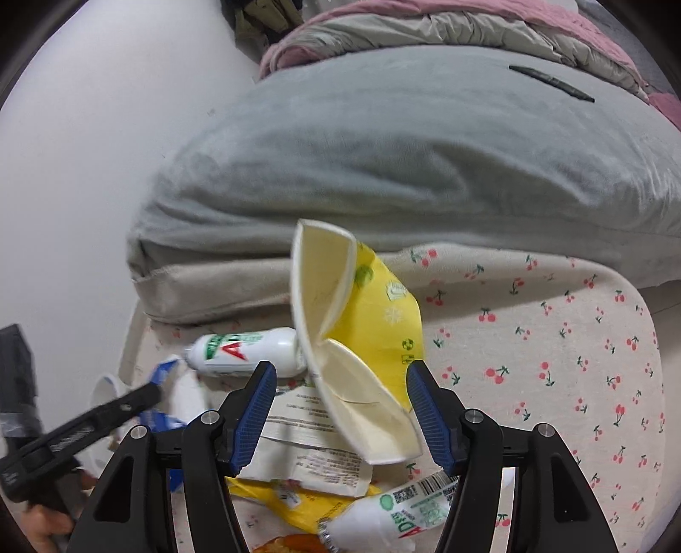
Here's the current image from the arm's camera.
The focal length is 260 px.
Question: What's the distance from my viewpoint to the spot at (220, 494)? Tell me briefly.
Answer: Seen from the camera, the spot at (220, 494) lies at a depth of 4.4 centimeters.

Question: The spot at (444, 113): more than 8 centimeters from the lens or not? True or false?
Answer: True

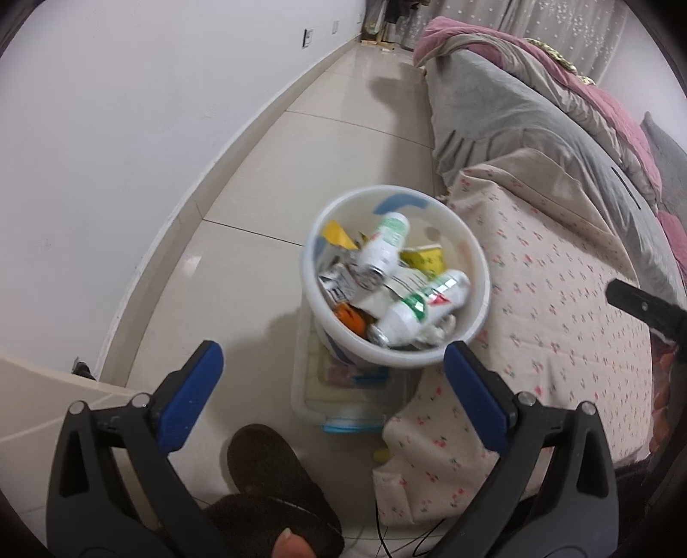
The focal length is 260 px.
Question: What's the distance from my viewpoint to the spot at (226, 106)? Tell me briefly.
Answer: Seen from the camera, the spot at (226, 106) lies at a depth of 51.7 centimeters.

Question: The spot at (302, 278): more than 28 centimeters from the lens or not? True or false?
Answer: False

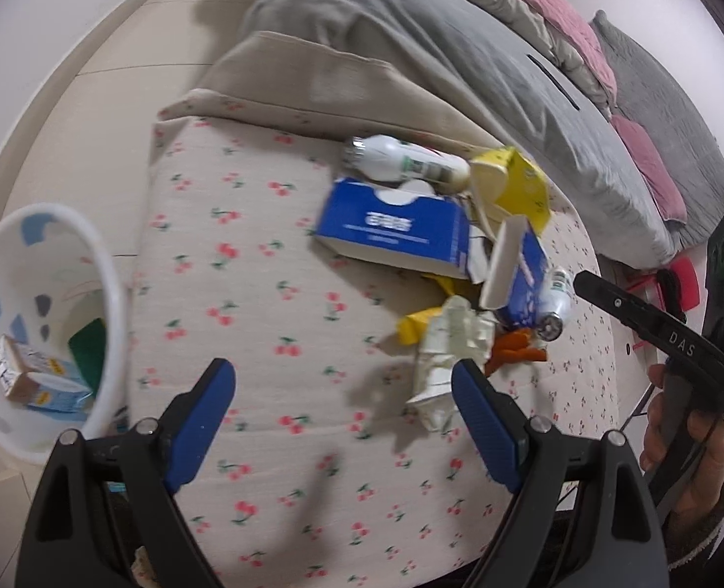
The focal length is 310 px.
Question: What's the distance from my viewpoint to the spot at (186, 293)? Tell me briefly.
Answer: Seen from the camera, the spot at (186, 293) lies at a depth of 15.5 centimeters.

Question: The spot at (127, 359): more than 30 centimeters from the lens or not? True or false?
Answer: False

